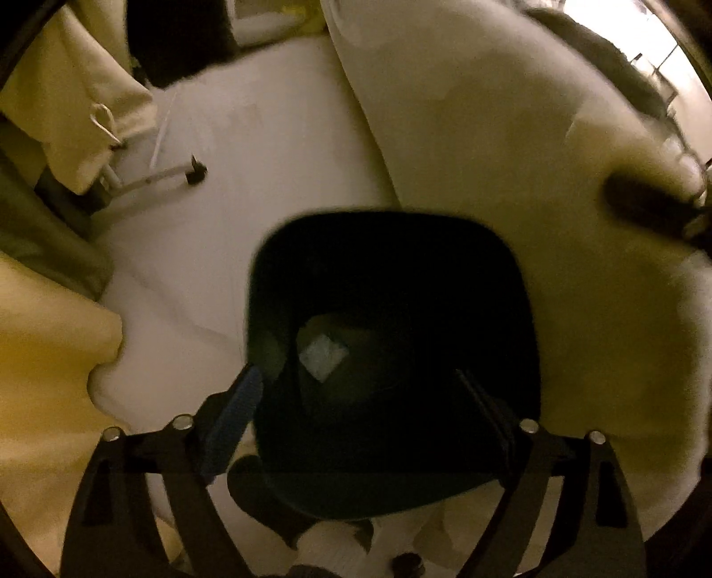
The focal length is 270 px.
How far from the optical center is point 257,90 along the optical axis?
59.4 centimetres

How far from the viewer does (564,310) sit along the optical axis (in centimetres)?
16.9

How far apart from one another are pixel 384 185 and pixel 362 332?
0.31 meters

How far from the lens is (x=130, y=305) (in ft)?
1.29

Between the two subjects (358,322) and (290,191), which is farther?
(290,191)

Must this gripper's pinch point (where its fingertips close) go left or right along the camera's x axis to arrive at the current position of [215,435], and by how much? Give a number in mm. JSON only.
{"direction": "left", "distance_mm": 41}

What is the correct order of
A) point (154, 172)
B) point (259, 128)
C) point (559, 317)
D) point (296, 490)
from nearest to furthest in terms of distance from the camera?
1. point (296, 490)
2. point (559, 317)
3. point (154, 172)
4. point (259, 128)

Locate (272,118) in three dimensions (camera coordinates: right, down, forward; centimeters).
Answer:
(-20.5, -44.2, 56.3)

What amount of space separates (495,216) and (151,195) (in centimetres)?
64.5

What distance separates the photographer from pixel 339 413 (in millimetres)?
374

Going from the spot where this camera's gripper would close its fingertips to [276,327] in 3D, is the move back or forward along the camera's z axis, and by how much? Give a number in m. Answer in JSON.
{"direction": "forward", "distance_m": 0.093}

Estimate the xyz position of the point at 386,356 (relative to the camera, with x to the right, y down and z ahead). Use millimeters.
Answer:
(49, 96, 411)

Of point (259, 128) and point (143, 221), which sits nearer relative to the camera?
point (143, 221)

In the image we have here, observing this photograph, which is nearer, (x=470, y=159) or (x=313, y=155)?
(x=470, y=159)

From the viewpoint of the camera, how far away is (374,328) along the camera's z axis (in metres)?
0.42

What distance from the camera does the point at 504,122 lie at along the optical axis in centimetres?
19.2

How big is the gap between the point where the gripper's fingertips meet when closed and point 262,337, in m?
0.08

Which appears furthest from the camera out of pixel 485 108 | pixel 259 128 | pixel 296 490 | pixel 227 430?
pixel 259 128

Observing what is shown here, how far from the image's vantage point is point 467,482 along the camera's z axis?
158 millimetres

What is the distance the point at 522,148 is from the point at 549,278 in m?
0.12

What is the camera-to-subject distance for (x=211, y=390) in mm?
388

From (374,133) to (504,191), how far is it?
1.163 ft

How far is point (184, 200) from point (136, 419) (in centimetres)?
44.6

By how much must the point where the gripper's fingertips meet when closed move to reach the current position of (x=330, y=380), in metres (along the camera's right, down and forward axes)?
(-0.034, 0.095, 0.263)

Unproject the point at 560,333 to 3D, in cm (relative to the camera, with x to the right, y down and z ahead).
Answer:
(16.7, 3.2, 17.2)

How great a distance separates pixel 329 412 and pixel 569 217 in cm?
37.6

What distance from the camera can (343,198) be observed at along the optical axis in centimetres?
51.6
